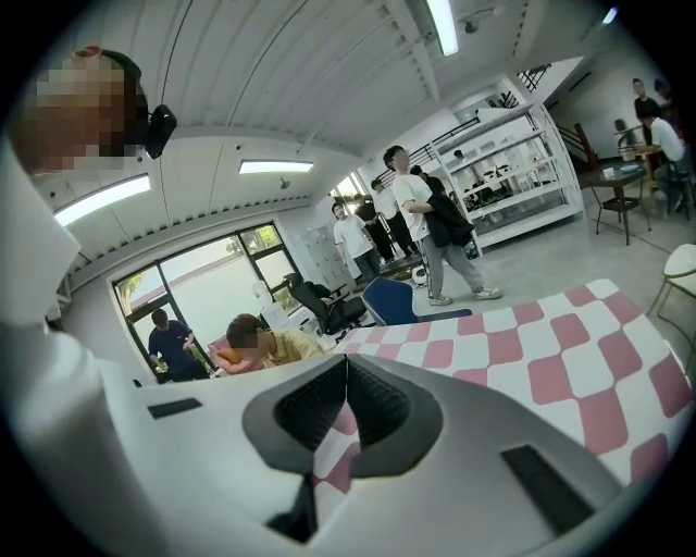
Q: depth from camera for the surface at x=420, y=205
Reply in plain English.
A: The surface at x=420, y=205 is at a depth of 49.1 in.
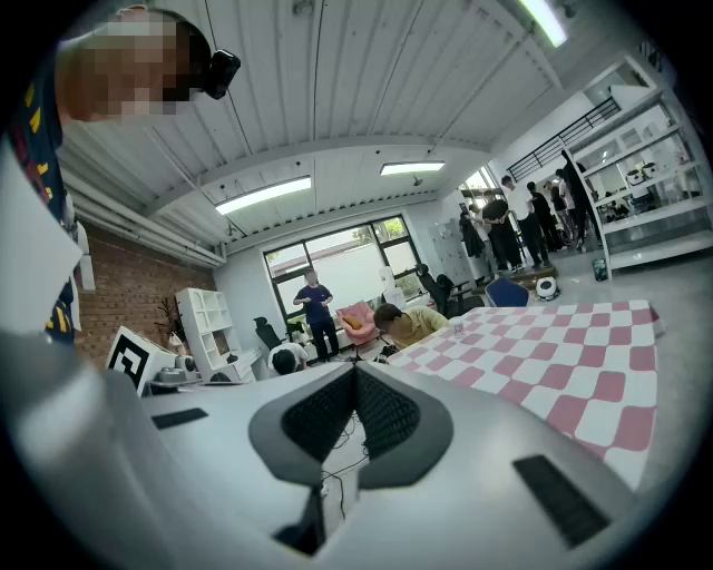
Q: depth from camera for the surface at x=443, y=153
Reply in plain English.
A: The surface at x=443, y=153 is at a depth of 97.5 in.
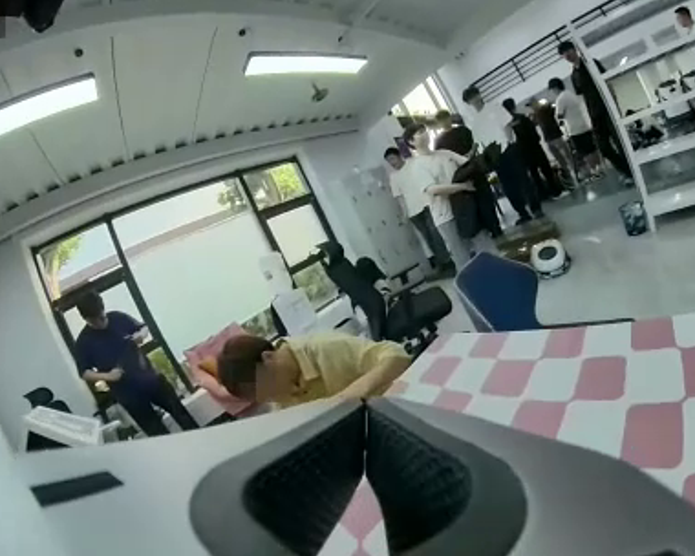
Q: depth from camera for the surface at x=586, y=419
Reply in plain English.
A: The surface at x=586, y=419 is at a depth of 9.3 in.
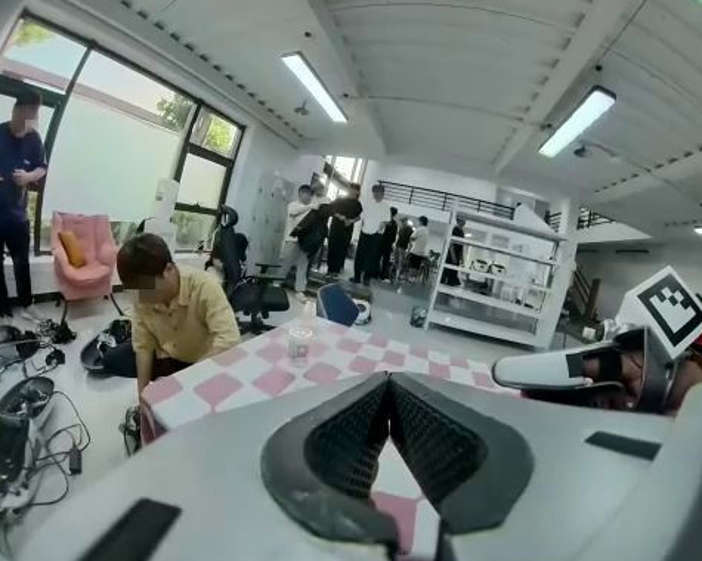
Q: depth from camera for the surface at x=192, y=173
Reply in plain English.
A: The surface at x=192, y=173 is at a depth of 110.6 in.
